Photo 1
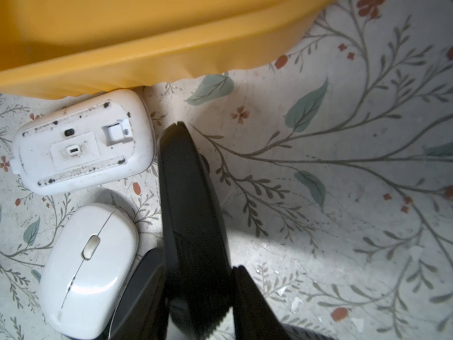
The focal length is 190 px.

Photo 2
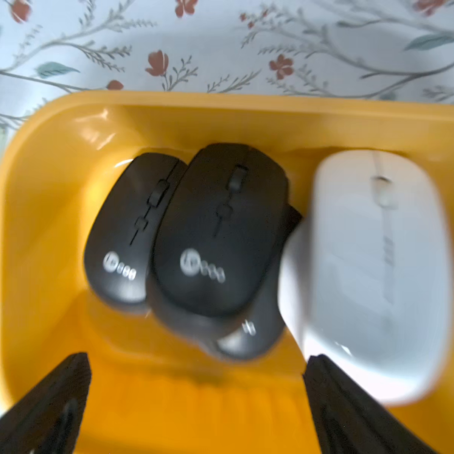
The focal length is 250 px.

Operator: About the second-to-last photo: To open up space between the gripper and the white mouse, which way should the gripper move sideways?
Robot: Right
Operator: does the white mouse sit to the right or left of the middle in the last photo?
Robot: Right
